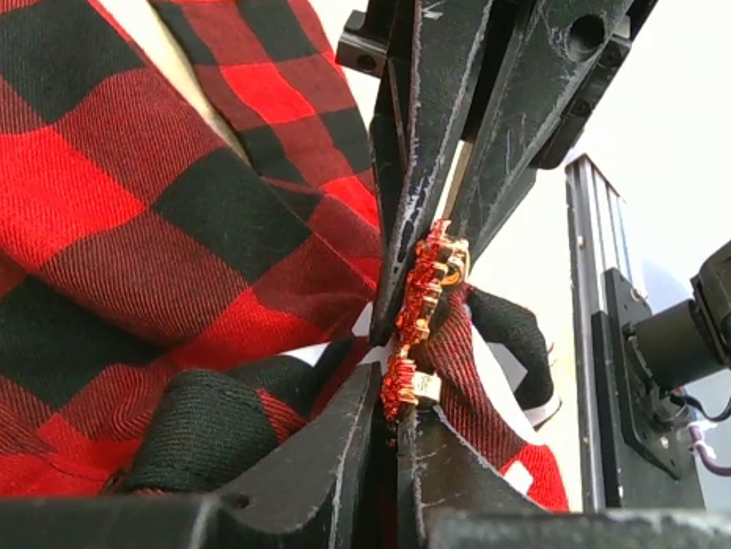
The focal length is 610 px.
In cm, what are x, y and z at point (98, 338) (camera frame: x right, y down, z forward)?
(-7.2, 1.8, 17.4)

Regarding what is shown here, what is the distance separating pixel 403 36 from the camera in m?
0.16

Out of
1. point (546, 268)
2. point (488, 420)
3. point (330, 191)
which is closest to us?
point (488, 420)

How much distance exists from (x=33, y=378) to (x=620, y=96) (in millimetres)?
654

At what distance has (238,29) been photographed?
33.1 centimetres

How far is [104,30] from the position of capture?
20.6 cm

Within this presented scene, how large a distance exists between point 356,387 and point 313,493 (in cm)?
4.2

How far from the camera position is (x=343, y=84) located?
0.37m

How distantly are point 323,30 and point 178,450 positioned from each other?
1.103 ft

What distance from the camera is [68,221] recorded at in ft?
0.55

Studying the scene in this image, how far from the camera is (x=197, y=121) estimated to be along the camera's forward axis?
7.97 inches

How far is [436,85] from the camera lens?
133 mm

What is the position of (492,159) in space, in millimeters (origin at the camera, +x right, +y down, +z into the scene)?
(28, -25, 134)

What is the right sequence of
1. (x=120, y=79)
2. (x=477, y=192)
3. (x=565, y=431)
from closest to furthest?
(x=477, y=192) → (x=120, y=79) → (x=565, y=431)

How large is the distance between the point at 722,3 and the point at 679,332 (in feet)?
1.15

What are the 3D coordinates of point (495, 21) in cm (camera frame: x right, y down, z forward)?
(3.0, -5.8, 13.7)

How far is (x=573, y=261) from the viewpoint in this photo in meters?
0.55

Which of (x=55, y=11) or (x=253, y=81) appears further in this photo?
(x=253, y=81)

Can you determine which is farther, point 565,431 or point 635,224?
point 635,224

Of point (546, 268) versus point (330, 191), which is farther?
point (546, 268)

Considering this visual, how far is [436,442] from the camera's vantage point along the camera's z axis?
95 mm

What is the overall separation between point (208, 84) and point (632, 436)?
0.36 m

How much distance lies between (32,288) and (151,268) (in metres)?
0.03
